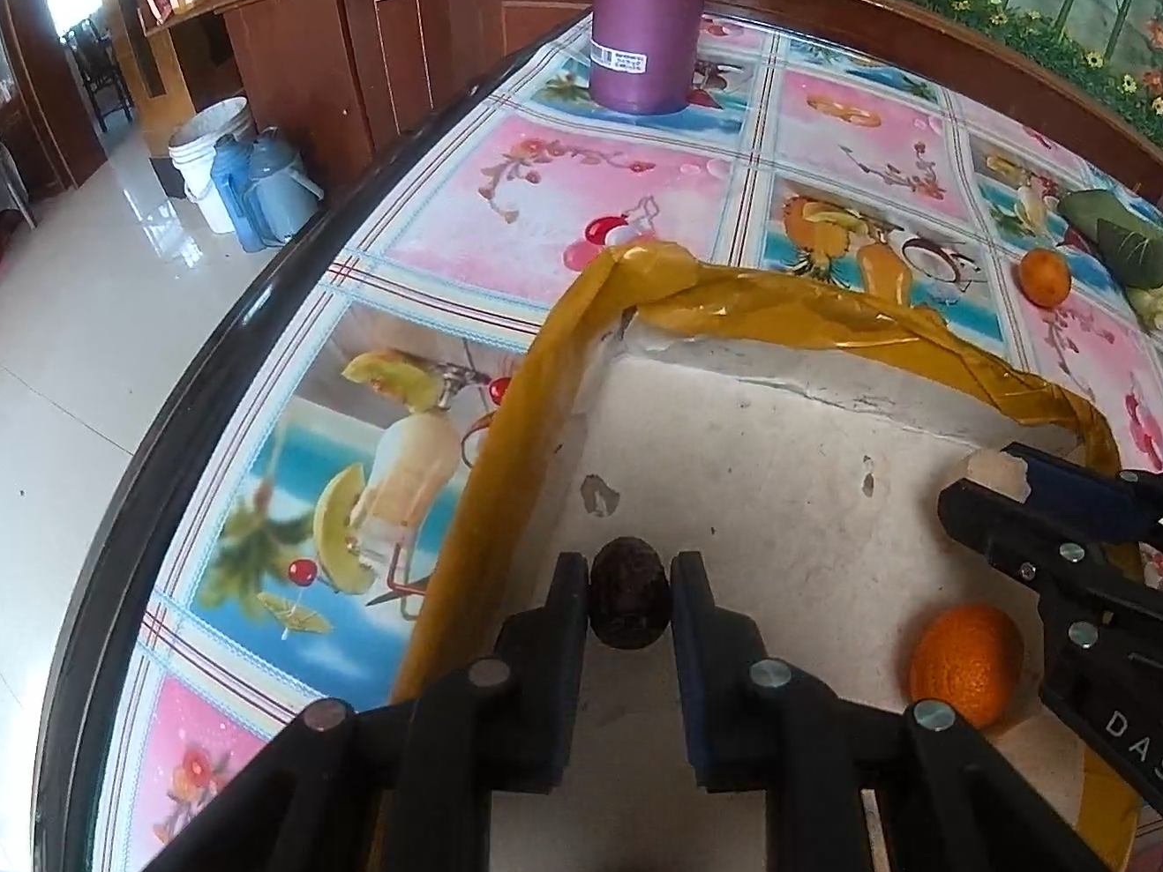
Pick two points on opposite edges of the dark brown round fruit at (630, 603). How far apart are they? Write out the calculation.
Physical size ≈ 2.6 cm
Endpoints: (630, 537), (630, 649)
Apparent size = 649 - 537 = 112 px
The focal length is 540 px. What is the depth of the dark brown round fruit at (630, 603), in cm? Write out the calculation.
Distance from the camera = focal length × physical size / apparent size = 540 × 2.6 / 112 = 12.5 cm
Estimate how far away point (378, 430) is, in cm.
15.7
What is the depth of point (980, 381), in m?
0.146
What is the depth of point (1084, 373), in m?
0.199
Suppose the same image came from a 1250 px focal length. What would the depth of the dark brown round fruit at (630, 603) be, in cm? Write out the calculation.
Distance from the camera = focal length × physical size / apparent size = 1250 × 2.6 / 112 = 29.0 cm
